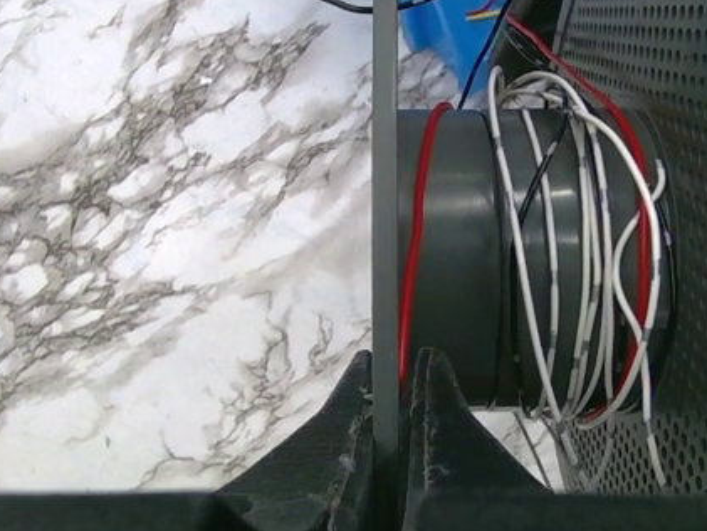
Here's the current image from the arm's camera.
How far is the point at column 353, row 141 from where the picture was taken? Report lengths in m. Number only.
0.477
Which one's further back, the point at column 471, row 279 or the point at column 321, row 140?
point at column 321, row 140
in the picture how much farther away the point at column 202, row 340 is than the point at column 502, row 194
Report lengths in m. Number only.
0.299
The point at column 193, row 434 — depth? Report lengths in m. Number only.
0.436
What's the z-distance of the point at column 318, row 483 from the camera? Report lengths in m. Number only.
0.081
How far is the point at column 193, row 434 away from the point at column 202, row 340? Report lengths in m. Number only.
0.056
Estimate the real-world distance between the point at column 471, row 279 and the point at column 502, row 194. Report lengths in m. Number only.
0.020
